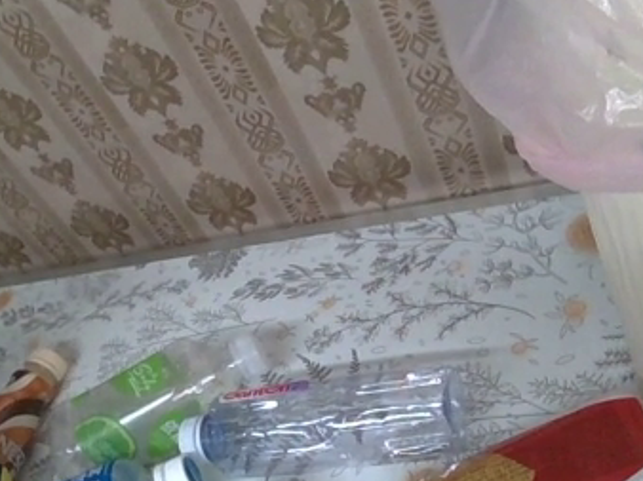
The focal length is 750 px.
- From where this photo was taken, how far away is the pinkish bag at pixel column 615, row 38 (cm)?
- About 19.8 cm.
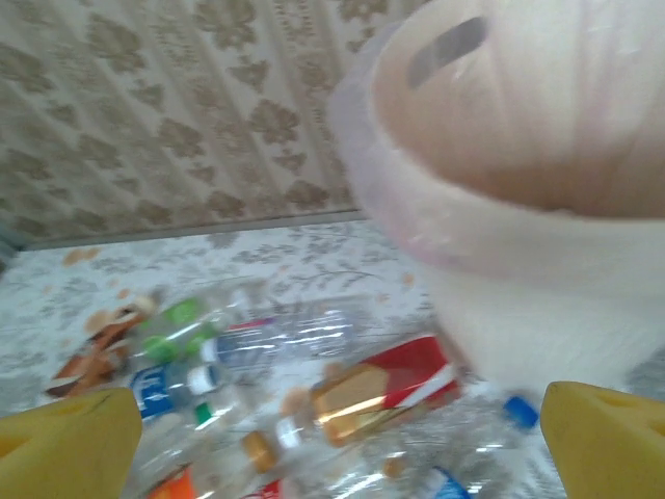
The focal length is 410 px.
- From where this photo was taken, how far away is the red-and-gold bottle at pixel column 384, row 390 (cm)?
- About 37.8 cm.
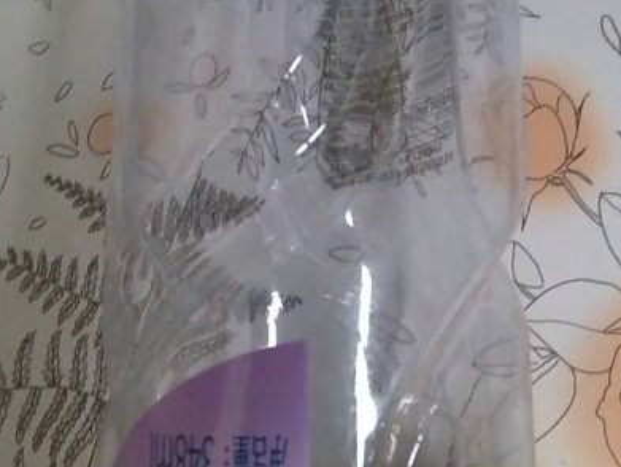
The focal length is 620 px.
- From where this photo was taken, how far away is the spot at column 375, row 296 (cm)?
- About 11.0 cm.
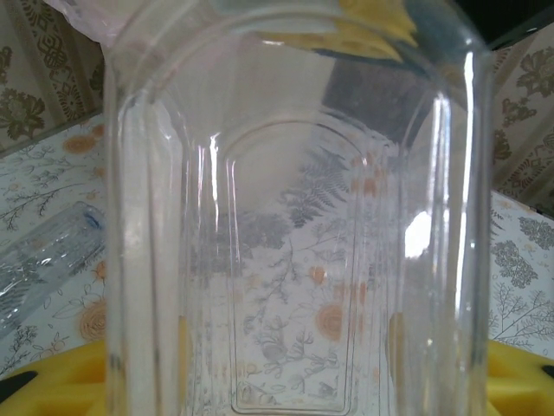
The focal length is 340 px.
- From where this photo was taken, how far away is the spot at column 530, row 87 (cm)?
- About 47.7 cm.
